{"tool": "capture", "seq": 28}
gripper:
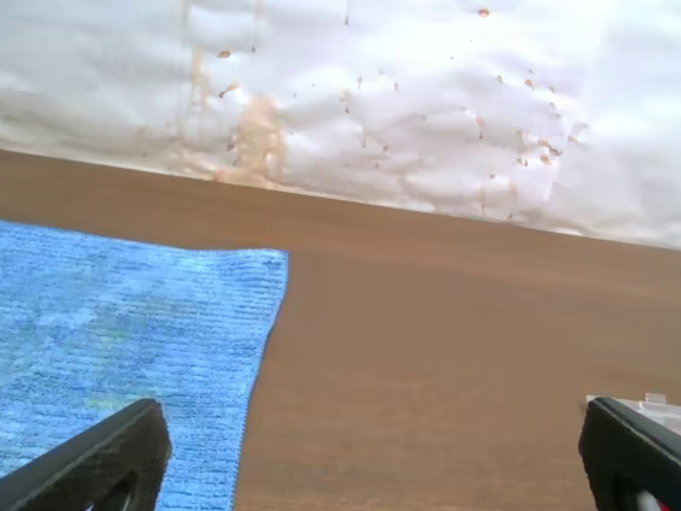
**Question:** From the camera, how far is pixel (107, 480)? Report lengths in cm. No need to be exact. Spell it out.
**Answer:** Eight centimetres.

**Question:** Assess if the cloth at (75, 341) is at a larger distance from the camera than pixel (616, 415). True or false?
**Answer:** True.

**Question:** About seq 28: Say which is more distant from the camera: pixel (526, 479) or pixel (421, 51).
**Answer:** Pixel (421, 51).

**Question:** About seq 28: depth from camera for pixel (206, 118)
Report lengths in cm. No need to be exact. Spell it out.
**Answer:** Fifty-eight centimetres.

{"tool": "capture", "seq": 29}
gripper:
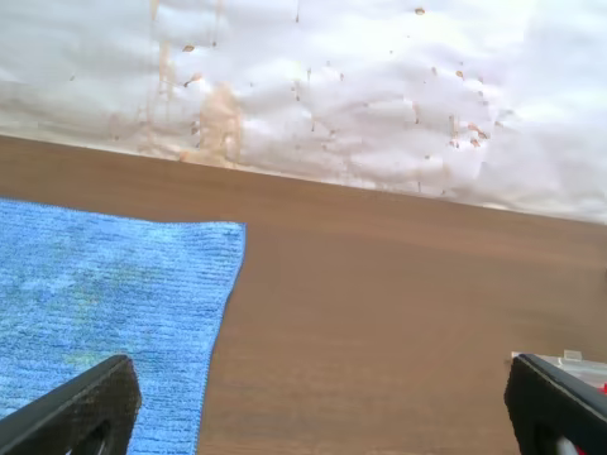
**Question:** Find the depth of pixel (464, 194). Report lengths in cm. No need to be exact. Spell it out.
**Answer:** Sixty-three centimetres.

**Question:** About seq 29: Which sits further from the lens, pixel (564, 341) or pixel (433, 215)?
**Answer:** Pixel (433, 215).

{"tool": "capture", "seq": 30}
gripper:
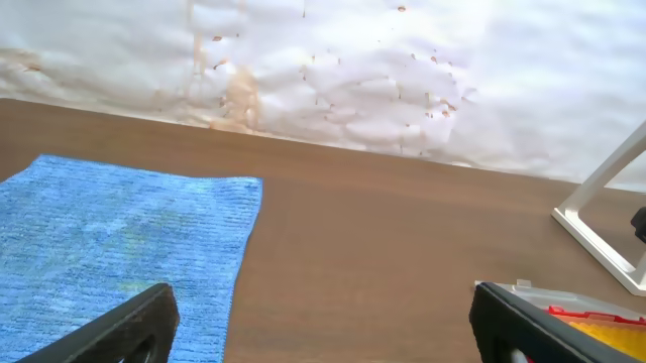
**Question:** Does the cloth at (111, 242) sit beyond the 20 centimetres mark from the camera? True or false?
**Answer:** True.

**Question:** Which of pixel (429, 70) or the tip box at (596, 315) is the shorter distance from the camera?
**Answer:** The tip box at (596, 315).

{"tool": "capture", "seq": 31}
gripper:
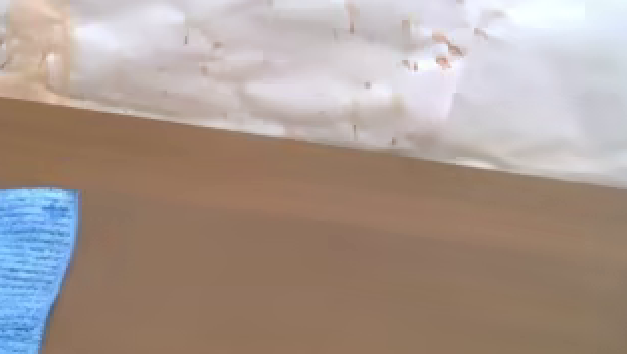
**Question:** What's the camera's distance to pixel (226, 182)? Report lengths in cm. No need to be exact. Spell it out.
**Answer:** Fifty-three centimetres.

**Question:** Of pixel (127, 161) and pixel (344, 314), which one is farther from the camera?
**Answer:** Pixel (127, 161).

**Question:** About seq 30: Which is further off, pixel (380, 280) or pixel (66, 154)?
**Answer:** Pixel (66, 154).

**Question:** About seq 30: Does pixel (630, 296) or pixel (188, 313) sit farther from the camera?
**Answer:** Pixel (630, 296).

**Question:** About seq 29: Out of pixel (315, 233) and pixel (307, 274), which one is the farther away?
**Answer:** Pixel (315, 233).

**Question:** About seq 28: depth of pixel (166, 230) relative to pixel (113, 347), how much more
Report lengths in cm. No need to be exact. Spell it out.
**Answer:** Fifteen centimetres.

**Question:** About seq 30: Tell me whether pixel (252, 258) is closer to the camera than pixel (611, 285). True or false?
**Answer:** True.

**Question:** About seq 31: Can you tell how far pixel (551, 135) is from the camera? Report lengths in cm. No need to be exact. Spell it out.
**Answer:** Sixty-nine centimetres.

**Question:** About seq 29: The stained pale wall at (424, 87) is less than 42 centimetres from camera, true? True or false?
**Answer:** False.

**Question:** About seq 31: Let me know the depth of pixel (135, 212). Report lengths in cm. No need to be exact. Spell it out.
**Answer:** Forty-five centimetres.

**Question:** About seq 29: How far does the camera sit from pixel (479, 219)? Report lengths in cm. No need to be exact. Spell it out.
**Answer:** Fifty-nine centimetres.

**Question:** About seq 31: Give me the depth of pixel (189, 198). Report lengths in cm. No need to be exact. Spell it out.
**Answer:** Forty-nine centimetres.

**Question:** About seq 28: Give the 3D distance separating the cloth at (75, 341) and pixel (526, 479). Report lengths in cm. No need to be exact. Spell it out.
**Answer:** Thirty-two centimetres.

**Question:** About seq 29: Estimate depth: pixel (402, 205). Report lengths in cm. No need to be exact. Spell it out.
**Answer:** Fifty-nine centimetres.

